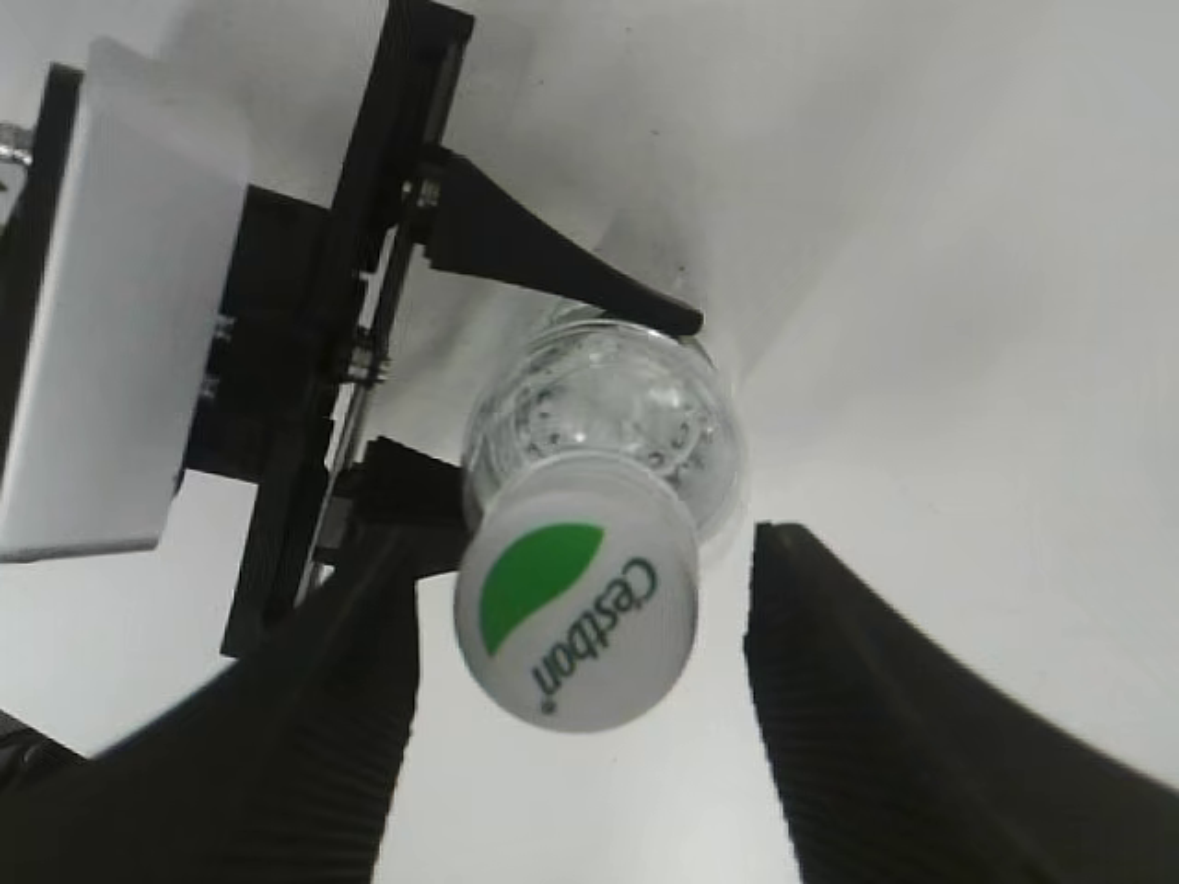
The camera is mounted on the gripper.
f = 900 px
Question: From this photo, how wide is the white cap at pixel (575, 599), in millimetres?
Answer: 30 millimetres.

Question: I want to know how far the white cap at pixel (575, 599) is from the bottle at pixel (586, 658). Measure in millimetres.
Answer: 7 millimetres.

